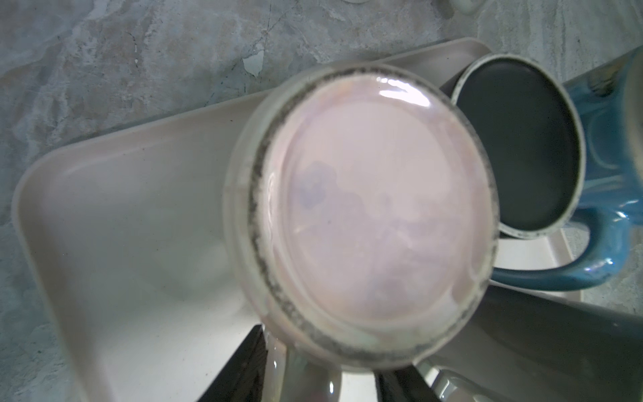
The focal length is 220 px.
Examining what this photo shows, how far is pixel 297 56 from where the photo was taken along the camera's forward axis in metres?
0.19

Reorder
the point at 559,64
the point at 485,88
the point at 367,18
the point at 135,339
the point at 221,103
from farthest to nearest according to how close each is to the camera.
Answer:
1. the point at 559,64
2. the point at 367,18
3. the point at 221,103
4. the point at 135,339
5. the point at 485,88

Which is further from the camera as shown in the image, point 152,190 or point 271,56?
point 271,56

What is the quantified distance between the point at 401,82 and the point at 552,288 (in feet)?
0.48

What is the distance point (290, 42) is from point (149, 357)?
238 millimetres

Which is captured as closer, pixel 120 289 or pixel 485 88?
pixel 485 88

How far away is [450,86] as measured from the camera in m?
0.11

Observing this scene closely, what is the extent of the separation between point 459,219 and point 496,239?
0.01 m

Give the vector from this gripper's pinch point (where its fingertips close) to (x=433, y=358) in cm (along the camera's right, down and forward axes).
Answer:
(9.4, 6.6, 8.6)

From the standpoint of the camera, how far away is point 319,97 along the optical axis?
6.3 centimetres

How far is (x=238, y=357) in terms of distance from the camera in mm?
74

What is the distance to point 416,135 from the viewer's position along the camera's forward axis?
7.0 cm

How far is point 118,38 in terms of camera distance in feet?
0.52

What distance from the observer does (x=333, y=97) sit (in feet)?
0.21

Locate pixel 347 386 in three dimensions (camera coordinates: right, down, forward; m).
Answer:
(0.023, 0.130, 0.173)

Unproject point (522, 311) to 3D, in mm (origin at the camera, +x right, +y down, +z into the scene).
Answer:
(121, 58, 132)

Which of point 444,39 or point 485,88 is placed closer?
point 485,88

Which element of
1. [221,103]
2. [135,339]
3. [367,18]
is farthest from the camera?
[367,18]

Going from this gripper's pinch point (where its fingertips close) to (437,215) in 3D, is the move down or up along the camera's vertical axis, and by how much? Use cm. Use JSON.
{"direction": "up", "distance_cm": 4.7}

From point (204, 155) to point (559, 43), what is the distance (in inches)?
15.85

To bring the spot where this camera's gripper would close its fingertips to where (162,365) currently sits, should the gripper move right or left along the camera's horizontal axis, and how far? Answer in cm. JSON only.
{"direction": "left", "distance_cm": 9.8}

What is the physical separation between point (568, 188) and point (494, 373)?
0.10 metres

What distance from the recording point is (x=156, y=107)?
161 mm

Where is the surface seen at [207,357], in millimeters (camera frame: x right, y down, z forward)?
(-73, 95, 149)

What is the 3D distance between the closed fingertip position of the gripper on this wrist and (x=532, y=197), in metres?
0.12

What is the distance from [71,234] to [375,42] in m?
0.27

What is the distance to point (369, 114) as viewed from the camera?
6.7 cm
